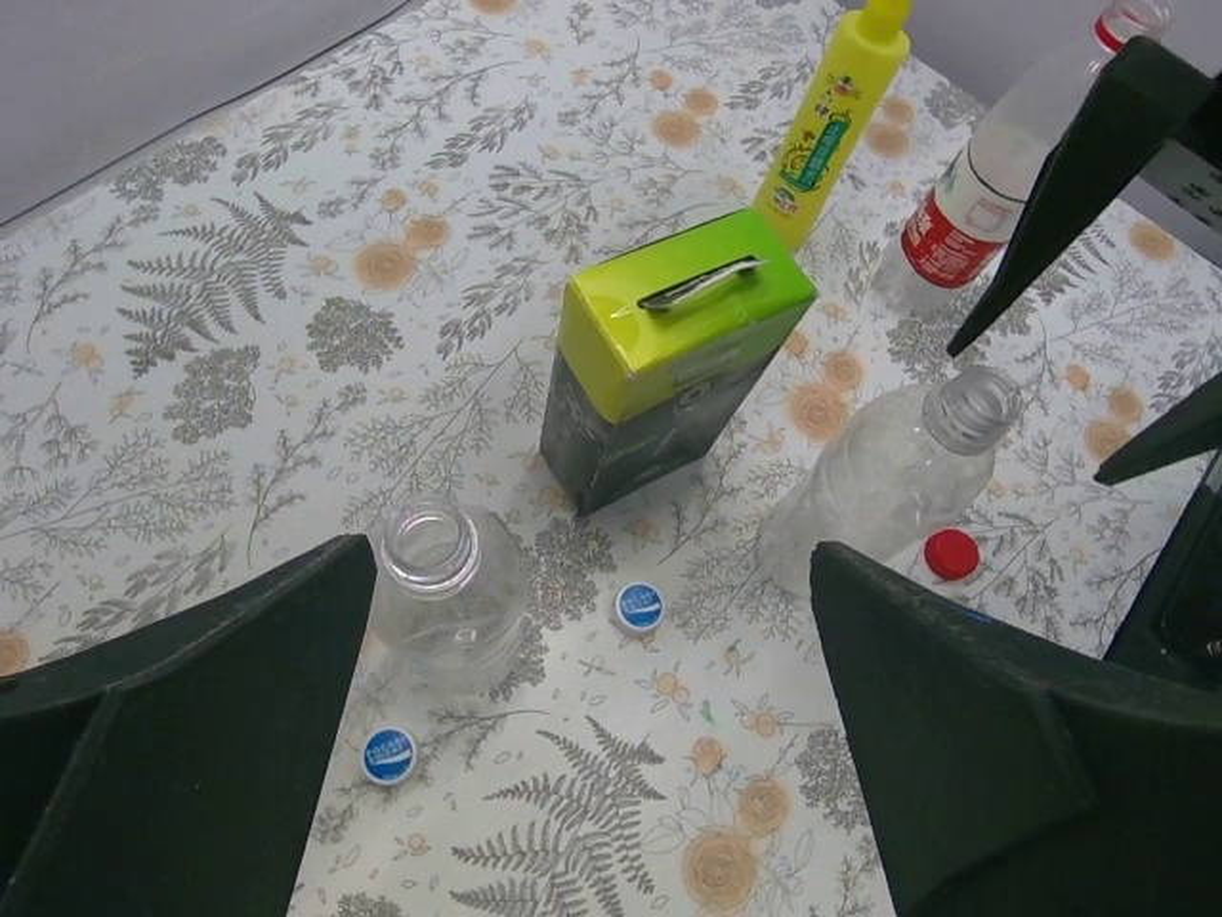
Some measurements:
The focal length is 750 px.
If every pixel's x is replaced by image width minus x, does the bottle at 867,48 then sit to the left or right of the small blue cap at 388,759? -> left
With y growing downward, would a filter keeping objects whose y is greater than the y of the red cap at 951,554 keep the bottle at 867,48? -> no
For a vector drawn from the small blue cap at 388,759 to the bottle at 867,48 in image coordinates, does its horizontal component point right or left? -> right
